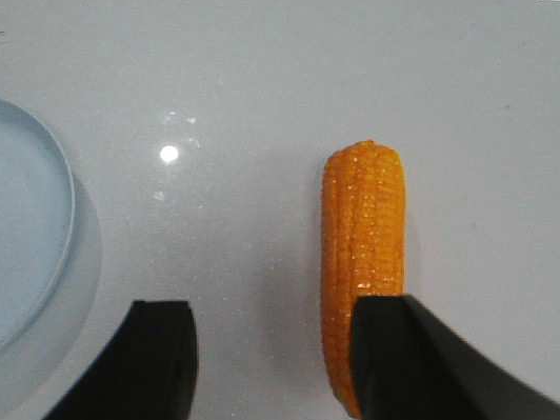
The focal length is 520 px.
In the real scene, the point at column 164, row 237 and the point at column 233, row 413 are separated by 0.10m, point to point.
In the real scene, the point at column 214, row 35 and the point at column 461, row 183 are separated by 0.19m, point to point.
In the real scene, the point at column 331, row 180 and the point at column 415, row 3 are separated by 0.17m, point to point.
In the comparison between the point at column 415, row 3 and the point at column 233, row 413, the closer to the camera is the point at column 233, row 413.
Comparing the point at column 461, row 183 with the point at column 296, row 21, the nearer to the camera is the point at column 461, row 183.
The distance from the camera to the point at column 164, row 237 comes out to 0.30m.
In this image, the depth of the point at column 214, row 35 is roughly 0.36m.
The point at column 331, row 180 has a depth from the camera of 0.27m.
